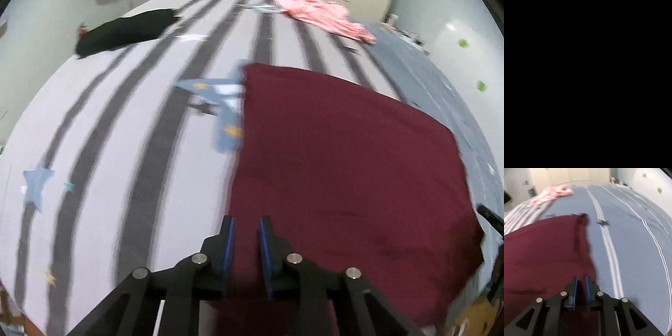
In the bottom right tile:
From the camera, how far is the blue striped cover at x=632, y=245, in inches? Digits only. 7.0
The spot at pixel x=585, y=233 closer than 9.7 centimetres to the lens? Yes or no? no
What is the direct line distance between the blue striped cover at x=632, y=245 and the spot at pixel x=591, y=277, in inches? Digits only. 5.1
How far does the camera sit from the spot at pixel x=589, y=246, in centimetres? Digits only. 17.7
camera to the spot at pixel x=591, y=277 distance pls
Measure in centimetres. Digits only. 13.8
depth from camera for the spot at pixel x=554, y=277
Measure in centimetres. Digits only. 13.8
